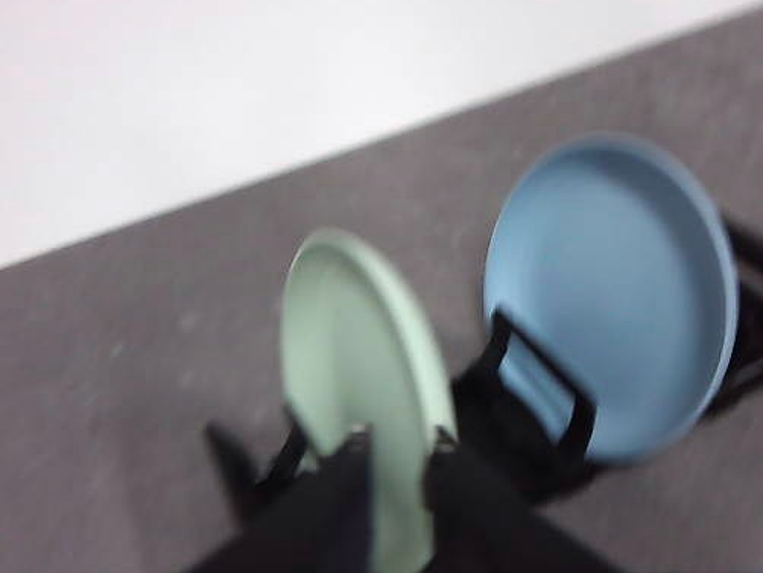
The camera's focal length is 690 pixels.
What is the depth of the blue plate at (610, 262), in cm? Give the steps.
True size ≈ 19.6 cm
Opposite edges: (533, 166), (704, 404)
Apparent size = √((704 − 533)² + (404 − 166)²) = 293 px
Distance = focal length × true size ÷ apparent size = 690 × 19.6 ÷ 293 = 46.2 cm
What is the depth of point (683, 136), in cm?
74.9
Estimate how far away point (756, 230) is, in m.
0.62
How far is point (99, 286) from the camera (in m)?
0.68
